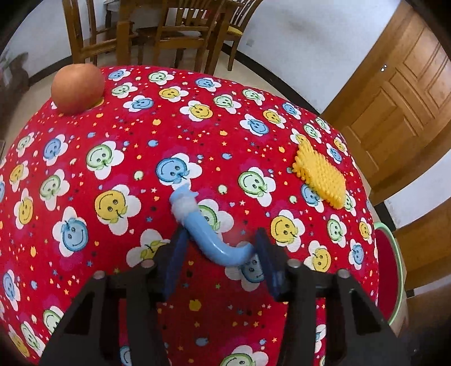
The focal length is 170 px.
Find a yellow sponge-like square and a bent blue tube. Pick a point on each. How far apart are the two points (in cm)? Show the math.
Yellow sponge-like square: at (312, 167), depth ≈ 17.5 cm
Bent blue tube: at (185, 210), depth ≈ 11.6 cm
Offset in the image plane ≈ 13.1 cm
Depth offset = 17.5 - 11.6 = 5.9 cm
Total distance = √(offset in the image plane² + depth offset²) = √(13.1² + 5.9²) = 14.4 cm
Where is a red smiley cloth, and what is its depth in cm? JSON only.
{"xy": [88, 183], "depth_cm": 11.3}
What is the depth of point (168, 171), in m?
0.140
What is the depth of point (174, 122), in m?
0.169
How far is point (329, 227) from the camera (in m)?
0.159
